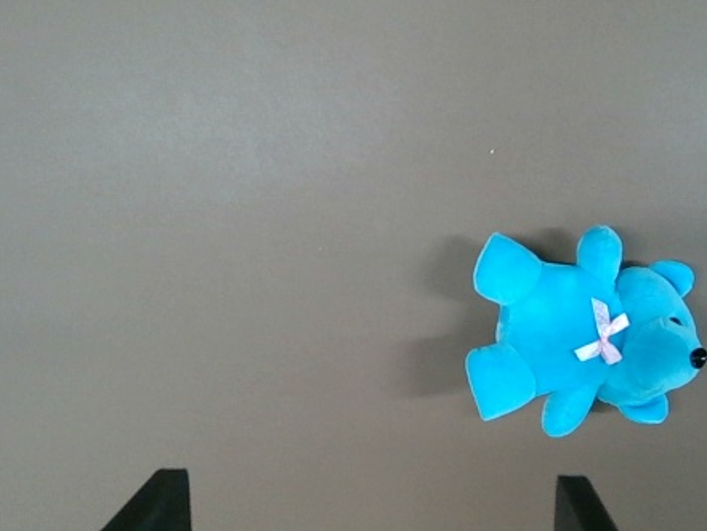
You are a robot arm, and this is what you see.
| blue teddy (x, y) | <585, 331> |
